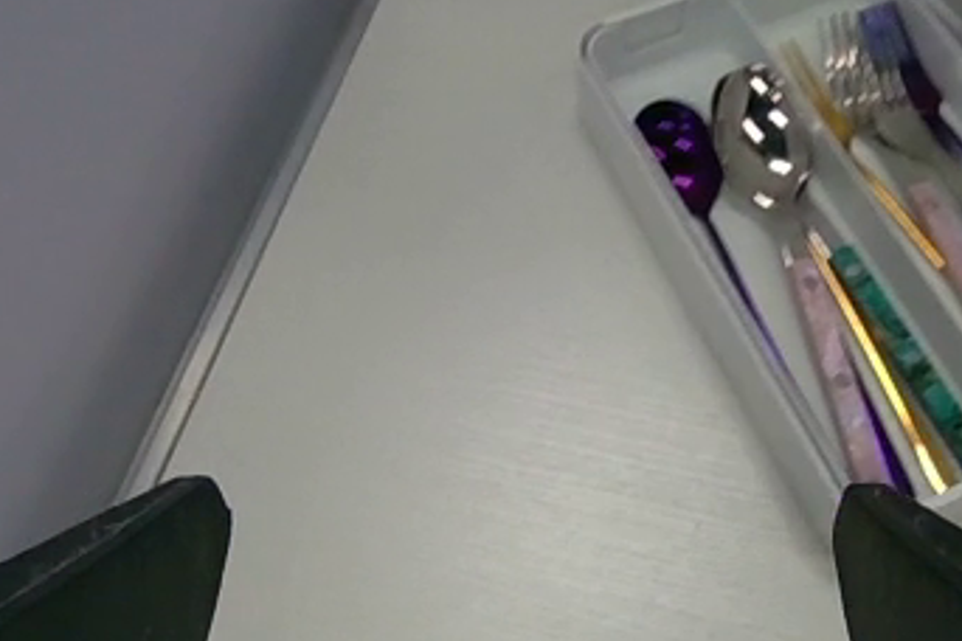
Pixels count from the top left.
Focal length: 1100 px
What's the lateral misalignment of the metal edge strip at (288,178) relative to the jaws?
A) 13 cm to the left
B) 13 cm to the right
A
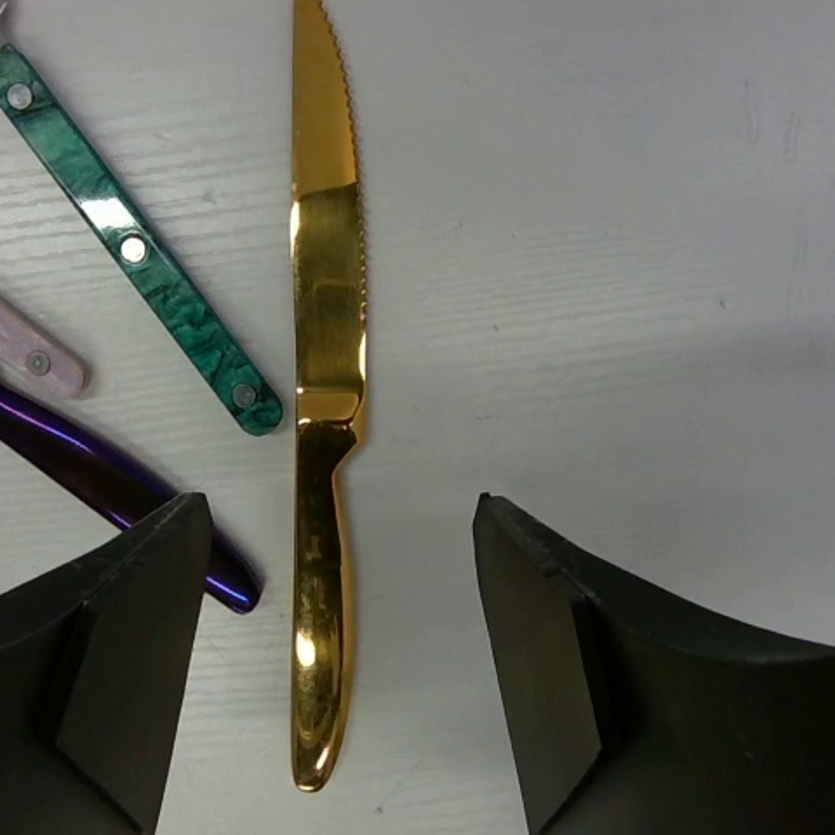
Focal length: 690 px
What's the lateral misalignment of the teal-handled knife at (126,244) relative to the jaws?
A) 5 cm to the right
B) 5 cm to the left
B
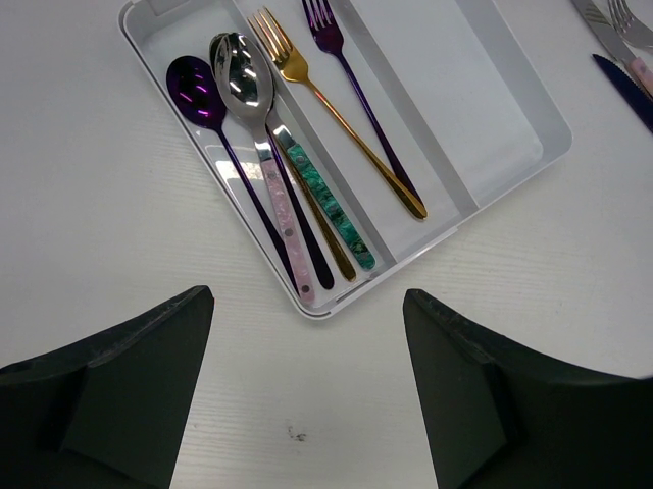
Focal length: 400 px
What's the lateral misalignment of the tray at (510,122) relative to the jaws?
A) 17 cm to the left
B) 17 cm to the right
B
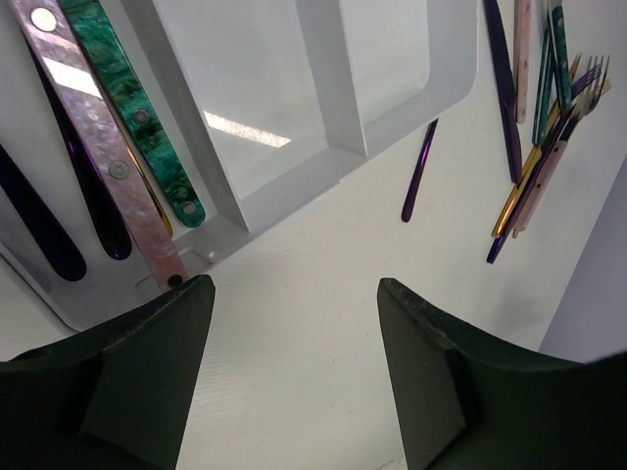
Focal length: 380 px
What's the lateral misalignment of the pink-handled utensil at (98,147) relative to the jaws?
A) 6 cm to the left
B) 6 cm to the right
A
